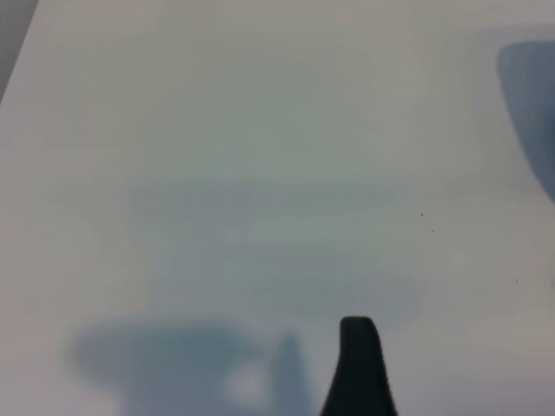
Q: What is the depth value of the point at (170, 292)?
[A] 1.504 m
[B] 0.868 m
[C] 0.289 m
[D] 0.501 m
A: C
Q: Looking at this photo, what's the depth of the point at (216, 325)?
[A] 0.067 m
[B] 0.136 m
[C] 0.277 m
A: C
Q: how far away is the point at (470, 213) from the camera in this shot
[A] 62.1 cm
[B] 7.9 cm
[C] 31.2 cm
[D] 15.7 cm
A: C
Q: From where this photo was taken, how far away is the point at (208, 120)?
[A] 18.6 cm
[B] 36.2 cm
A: B
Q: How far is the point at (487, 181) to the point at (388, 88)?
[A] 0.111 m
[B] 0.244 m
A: A
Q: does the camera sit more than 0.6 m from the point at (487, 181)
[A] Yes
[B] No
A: B
